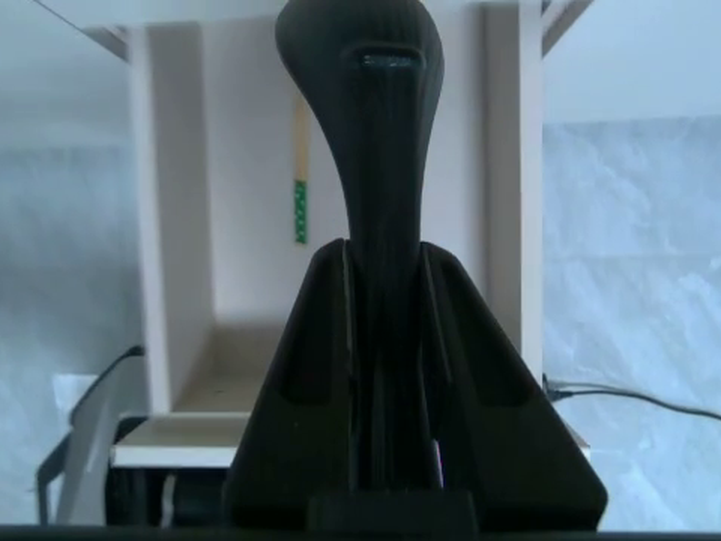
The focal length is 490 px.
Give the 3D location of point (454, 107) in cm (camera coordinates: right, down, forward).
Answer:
(10.2, -17.7, 53.9)

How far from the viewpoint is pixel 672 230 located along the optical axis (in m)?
0.924

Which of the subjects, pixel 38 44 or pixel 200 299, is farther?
pixel 200 299

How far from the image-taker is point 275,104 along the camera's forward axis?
55.0 cm

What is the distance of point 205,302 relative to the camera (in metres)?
0.547

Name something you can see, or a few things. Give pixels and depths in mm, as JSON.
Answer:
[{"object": "drawer", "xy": [162, 226], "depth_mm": 446}]

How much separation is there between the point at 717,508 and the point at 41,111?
1.327 meters

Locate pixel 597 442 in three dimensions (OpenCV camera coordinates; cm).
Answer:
(45.8, 33.4, 96.5)

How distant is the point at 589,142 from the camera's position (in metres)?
0.904

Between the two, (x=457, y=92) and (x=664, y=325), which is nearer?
(x=457, y=92)

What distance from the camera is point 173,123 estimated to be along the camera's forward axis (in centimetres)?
47.3

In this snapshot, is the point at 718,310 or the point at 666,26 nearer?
the point at 666,26

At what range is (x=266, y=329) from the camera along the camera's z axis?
58.1cm

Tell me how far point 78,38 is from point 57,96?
0.554ft

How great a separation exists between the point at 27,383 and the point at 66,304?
0.718ft

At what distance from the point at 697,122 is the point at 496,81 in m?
0.629

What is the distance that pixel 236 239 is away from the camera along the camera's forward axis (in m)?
0.572

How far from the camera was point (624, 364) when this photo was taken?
98.1cm
